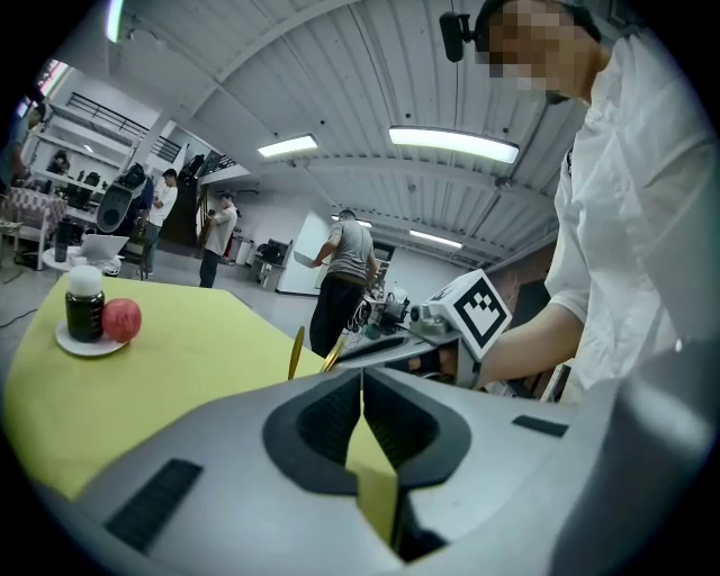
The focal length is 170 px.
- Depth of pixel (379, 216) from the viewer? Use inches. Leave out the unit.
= 136.2
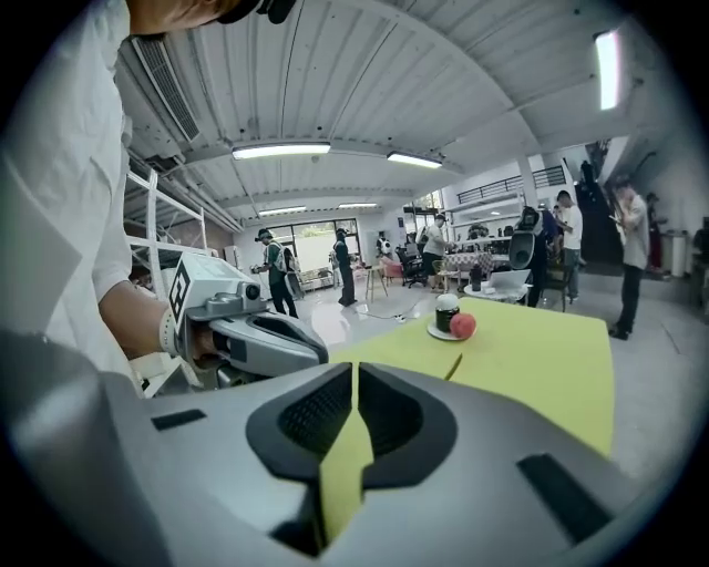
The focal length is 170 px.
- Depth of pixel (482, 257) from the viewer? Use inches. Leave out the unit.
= 86.2
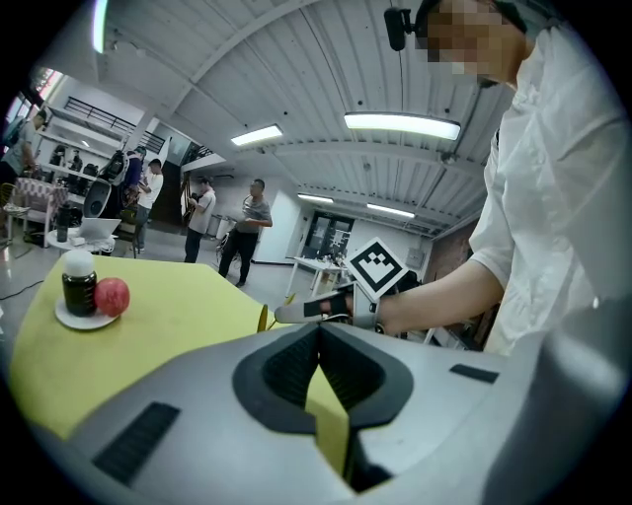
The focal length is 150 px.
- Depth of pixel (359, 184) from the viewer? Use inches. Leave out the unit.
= 112.5
